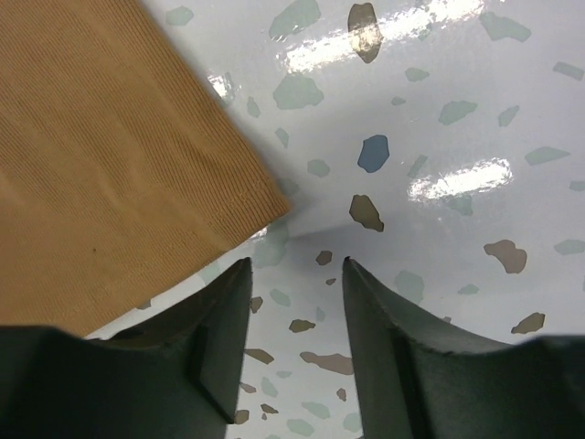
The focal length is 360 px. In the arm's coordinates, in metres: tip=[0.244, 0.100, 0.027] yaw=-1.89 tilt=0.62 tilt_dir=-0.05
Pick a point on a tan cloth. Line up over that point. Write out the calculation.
Tan cloth: pixel (131, 182)
Spot straight below the gripper: (304, 252)
Error right in the picture ≈ -0.082 m
Error up in the picture ≈ 0.031 m
Picture right, in the arm's axes = (cos(yaw), sin(yaw)) = (cos(-1.89), sin(-1.89)) = (-0.314, -0.949)
Picture up, in the arm's axes = (-sin(yaw), cos(yaw)) = (0.949, -0.314)
Move = error right × picture right + error up × picture up = -0.082 × (-0.314, -0.949) + 0.031 × (0.949, -0.314) = (0.055, 0.068) m
Target = tip + move = (0.244, 0.100) + (0.055, 0.068) = (0.299, 0.168) m
Distance to move = √(0.055² + 0.068²) = 0.087 m
Already lined up (within 0.02 m)? 0.087 ≥ 0.02, so no
